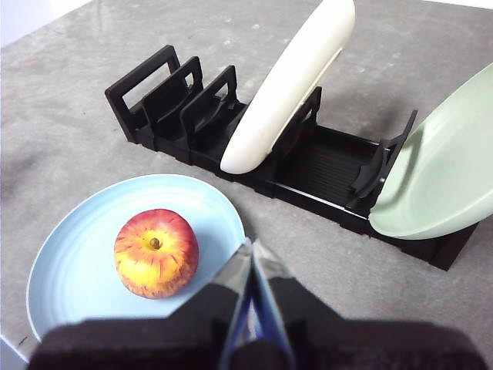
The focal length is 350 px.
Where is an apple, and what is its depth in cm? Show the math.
Location: (157, 253)
Edges: (152, 210), (160, 297)
Apparent span = sqrt((160 - 152)^2 + (297 - 210)^2) = 87 px
Physical span ≈ 7.2 cm
Distance = focal length * physical span / apparent span = 350 * 7.2 / 87 = 29.0 cm
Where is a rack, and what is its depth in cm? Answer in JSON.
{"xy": [323, 166], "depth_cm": 40.0}
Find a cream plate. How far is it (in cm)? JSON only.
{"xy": [293, 84], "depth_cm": 25.0}
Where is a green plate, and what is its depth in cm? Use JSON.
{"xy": [443, 180], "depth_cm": 30.9}
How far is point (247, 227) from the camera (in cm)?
36.2
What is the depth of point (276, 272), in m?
0.104
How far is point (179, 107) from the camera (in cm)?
46.0
